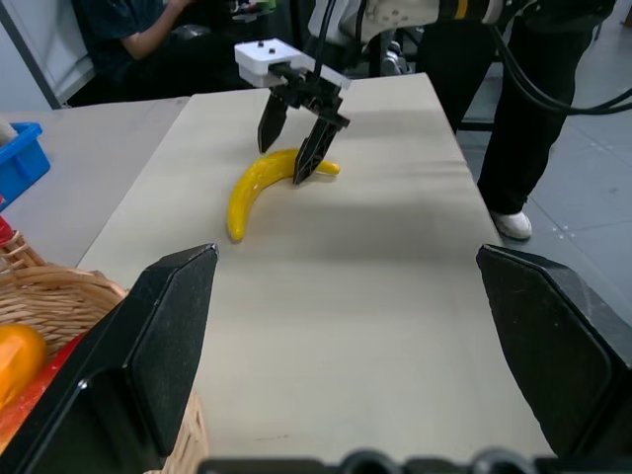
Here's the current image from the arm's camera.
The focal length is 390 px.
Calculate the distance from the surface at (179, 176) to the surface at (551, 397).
46.8 centimeters
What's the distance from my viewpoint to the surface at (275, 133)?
43.8 centimeters
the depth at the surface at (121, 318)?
6.6 centimeters
